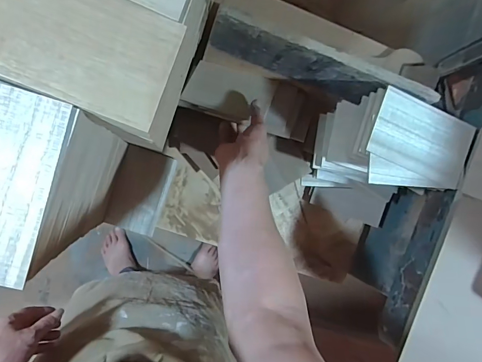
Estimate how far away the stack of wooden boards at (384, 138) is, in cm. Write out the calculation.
Edge pixels: (316, 132), (472, 142)
Real span ≈ 26.1 cm
Apparent span = √((472 - 316)² + (142 - 132)²) = 156 px
Focal length ≈ 350 px
Depth = focal length · real span / apparent span = 350 · 26.1 / 156 = 58.6 cm
